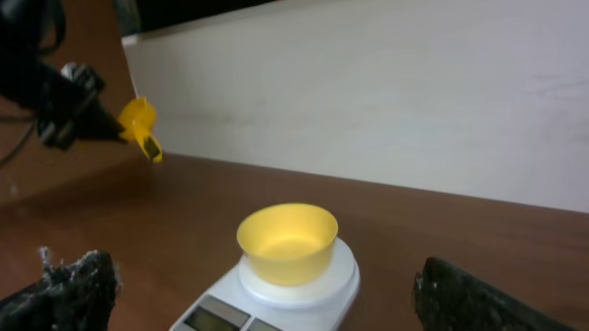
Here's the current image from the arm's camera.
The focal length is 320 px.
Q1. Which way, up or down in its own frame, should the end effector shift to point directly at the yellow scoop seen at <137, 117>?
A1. down

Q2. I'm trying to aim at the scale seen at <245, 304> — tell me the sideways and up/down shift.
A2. left by 2.8 cm and down by 22.9 cm

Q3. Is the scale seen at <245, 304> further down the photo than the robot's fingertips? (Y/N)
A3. Y

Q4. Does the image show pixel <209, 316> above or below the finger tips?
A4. below

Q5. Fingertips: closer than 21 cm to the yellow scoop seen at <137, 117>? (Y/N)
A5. N

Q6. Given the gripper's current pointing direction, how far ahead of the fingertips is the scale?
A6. 18.0 cm

